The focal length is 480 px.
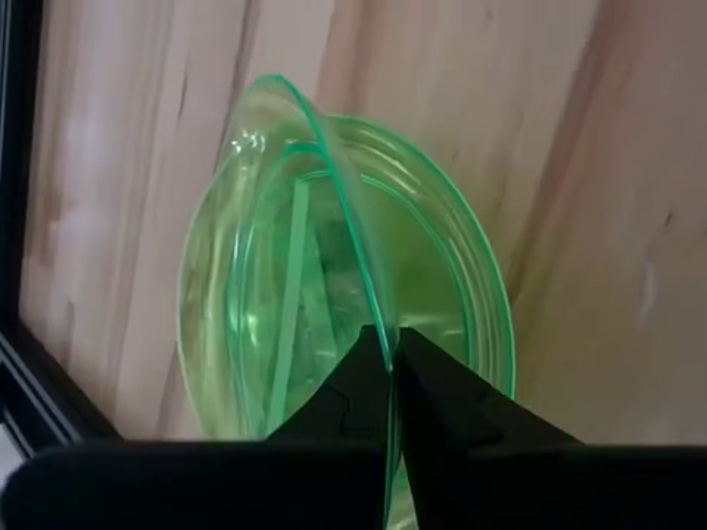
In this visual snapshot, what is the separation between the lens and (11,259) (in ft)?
1.12

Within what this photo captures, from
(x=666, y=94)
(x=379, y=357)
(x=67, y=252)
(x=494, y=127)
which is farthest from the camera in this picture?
(x=67, y=252)

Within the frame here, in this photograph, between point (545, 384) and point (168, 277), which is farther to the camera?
point (168, 277)

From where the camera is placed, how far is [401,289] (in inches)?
5.75

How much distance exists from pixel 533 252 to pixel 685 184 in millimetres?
38

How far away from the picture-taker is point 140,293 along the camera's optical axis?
0.804 ft

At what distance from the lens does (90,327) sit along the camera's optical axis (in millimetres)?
277

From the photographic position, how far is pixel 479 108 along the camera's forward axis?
0.14m

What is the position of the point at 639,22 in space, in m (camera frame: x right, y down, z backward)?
(0.069, -0.059, -0.115)

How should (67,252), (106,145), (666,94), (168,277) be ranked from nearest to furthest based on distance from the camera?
(666,94) → (168,277) → (106,145) → (67,252)

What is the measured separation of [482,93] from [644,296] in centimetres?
7.0

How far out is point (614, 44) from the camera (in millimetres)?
118

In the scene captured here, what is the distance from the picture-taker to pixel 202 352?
193 mm

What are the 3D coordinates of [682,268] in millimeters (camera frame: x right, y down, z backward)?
(78, 1, -112)

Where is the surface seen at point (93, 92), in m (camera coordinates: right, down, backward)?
(-0.144, -0.096, -0.263)

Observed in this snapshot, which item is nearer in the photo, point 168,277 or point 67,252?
point 168,277

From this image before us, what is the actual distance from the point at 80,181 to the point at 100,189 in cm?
2.5

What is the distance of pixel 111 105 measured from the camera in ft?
0.83

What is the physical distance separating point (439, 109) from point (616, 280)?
0.07 meters

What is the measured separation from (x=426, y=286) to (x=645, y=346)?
5.8cm

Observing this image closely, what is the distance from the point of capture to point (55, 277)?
30.1 centimetres

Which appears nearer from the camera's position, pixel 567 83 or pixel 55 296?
pixel 567 83
